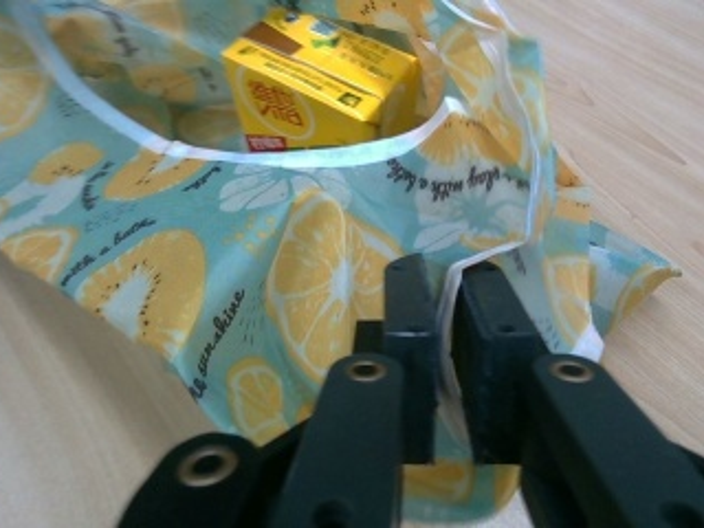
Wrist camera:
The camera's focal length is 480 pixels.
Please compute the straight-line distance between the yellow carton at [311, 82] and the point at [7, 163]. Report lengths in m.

roughly 0.117 metres

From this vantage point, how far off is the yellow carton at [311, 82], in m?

roughly 0.170 metres

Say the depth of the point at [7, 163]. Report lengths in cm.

roughly 18.8 centimetres

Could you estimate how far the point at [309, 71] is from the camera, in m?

roughly 0.172 metres

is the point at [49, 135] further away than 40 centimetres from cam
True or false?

false

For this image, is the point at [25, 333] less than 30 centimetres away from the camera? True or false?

true

